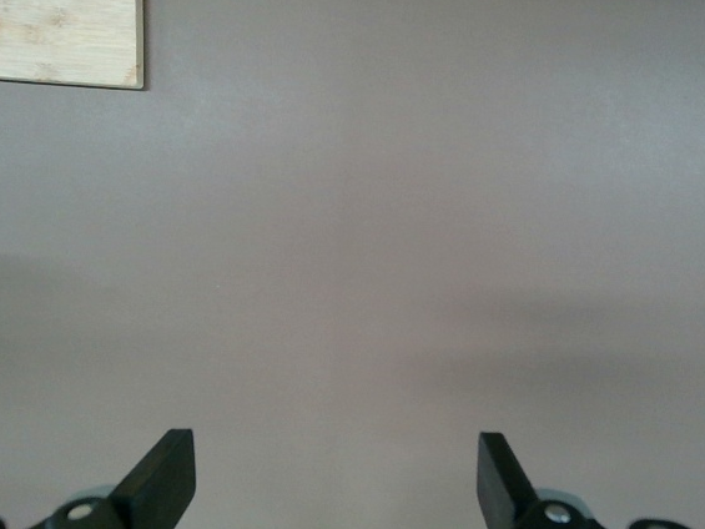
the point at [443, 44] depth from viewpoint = 526 mm.
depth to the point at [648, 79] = 525 mm.
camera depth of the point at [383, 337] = 590 mm.
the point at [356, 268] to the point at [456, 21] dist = 297 mm.
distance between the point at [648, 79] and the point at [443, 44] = 234 mm.
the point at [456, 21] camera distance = 522 mm.
